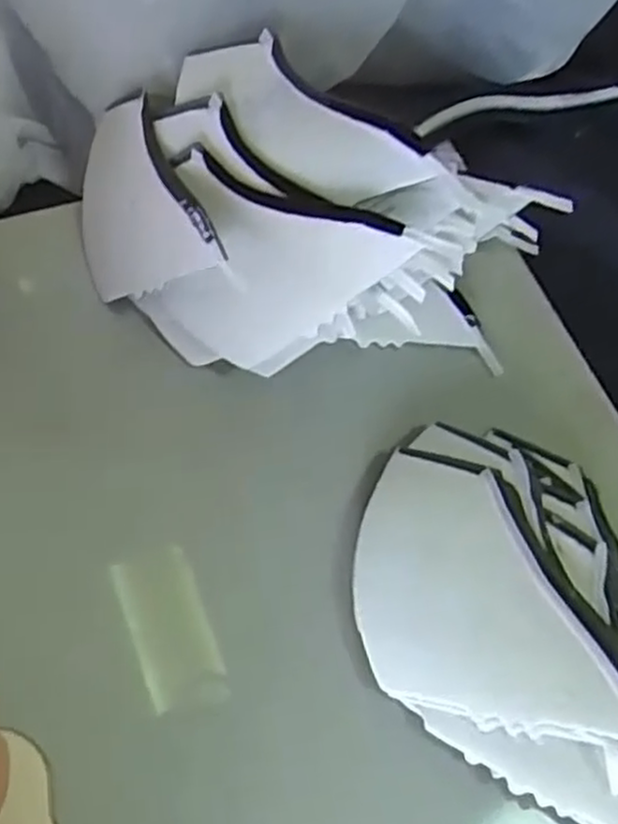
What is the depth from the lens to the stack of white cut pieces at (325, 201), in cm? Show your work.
Edge pixels: (80, 201), (570, 201)
Actual size across the line of sight ≈ 16.8 cm
Size in the image = 570 - 80 = 490 px
Focal length ≈ 740 px
Depth = focal length * actual size / size in the image = 740 * 16.8 / 490 = 25.4 cm
